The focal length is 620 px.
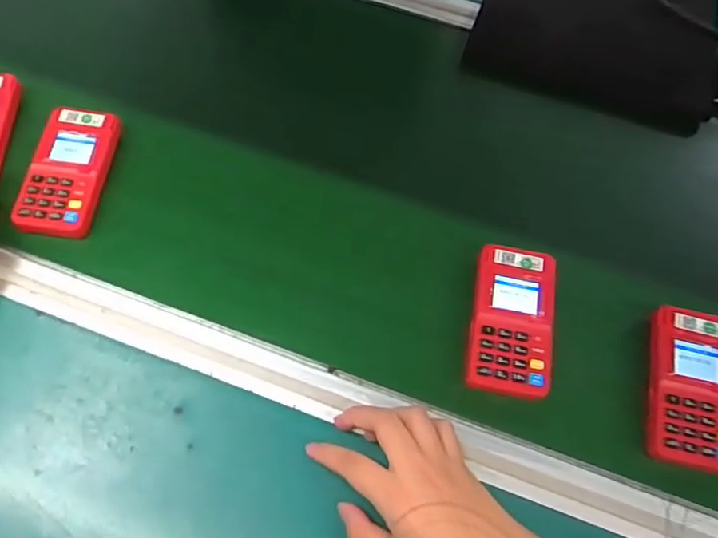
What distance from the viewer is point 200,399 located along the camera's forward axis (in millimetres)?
465

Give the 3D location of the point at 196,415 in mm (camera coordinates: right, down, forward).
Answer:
(-121, 109, 459)

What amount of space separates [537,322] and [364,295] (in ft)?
0.456

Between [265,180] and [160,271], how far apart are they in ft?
0.403

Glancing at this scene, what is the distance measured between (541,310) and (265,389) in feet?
0.751

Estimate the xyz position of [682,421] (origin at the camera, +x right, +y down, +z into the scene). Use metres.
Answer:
(0.239, 0.113, 0.474)

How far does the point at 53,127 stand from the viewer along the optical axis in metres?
0.543

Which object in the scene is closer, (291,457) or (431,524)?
(431,524)

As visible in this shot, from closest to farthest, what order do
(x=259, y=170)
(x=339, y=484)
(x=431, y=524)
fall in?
1. (x=431, y=524)
2. (x=339, y=484)
3. (x=259, y=170)

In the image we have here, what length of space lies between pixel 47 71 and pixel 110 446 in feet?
3.229

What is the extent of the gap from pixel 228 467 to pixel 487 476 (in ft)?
0.623

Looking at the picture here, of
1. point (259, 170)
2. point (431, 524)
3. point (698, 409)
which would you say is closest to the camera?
point (431, 524)

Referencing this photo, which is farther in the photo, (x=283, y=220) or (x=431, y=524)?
(x=283, y=220)

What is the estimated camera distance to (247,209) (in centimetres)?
53.9

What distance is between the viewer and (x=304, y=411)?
0.470m

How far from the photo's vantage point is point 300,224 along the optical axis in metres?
0.529

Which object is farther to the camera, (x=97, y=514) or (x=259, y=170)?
(x=259, y=170)

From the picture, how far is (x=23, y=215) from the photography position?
50.9 centimetres

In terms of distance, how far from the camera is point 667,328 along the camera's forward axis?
514 millimetres

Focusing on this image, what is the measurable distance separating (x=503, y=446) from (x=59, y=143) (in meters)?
0.450

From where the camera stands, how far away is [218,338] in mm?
496

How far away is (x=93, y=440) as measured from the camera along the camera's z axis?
17.60 inches

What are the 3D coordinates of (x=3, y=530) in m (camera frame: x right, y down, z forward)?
(-0.245, 0.180, 0.416)
